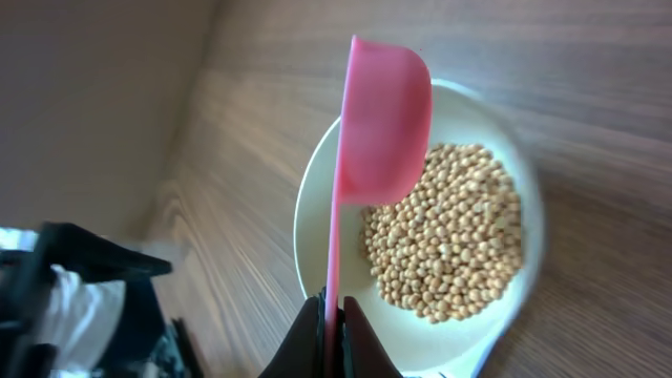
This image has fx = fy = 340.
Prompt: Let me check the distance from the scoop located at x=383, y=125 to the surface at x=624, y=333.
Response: 0.195 m or so.

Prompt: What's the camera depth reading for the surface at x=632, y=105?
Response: Close to 0.205 m.

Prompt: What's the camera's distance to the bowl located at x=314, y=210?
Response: Estimated at 0.268 m.

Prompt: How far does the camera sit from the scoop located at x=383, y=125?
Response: Roughly 0.113 m.

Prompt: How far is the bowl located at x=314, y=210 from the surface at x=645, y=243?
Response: 0.206 m or so.

